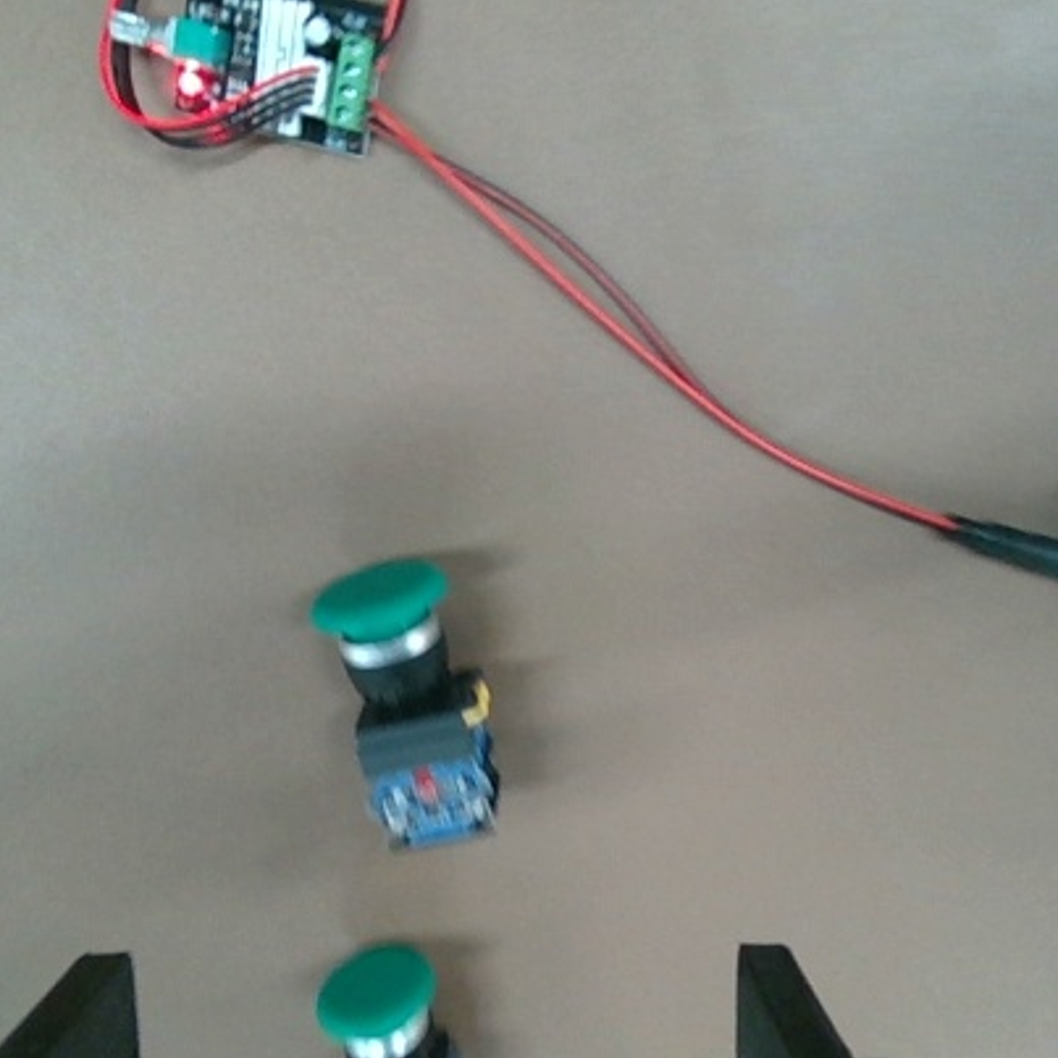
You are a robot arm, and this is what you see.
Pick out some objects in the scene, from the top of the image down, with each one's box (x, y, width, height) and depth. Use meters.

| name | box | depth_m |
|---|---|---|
| green push button switch | [310, 559, 139, 84] | 0.273 |
| green push button switch | [318, 945, 118, 97] | 0.320 |

